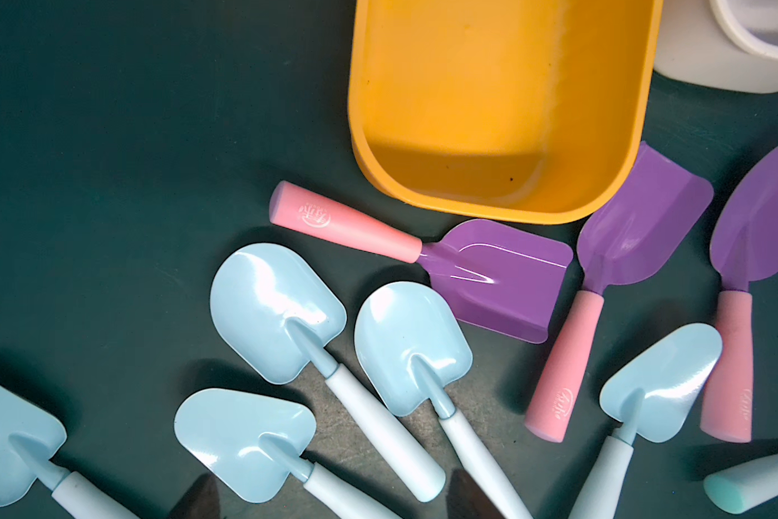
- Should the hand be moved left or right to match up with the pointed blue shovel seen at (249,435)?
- left
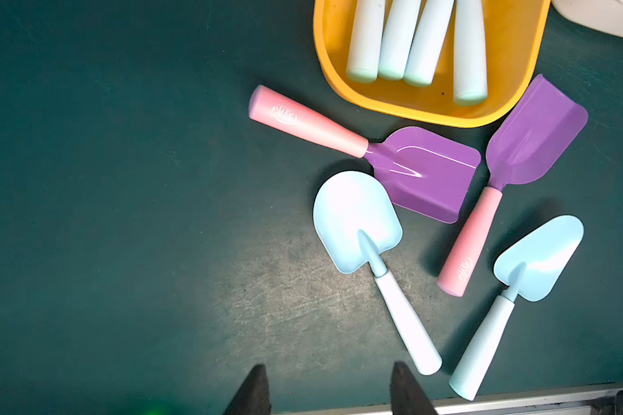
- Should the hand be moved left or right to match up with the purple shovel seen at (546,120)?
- right
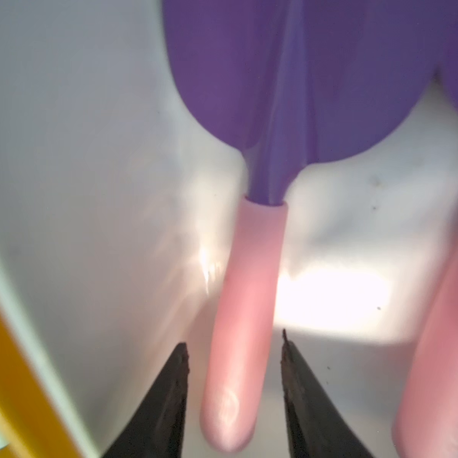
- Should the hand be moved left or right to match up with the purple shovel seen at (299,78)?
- right
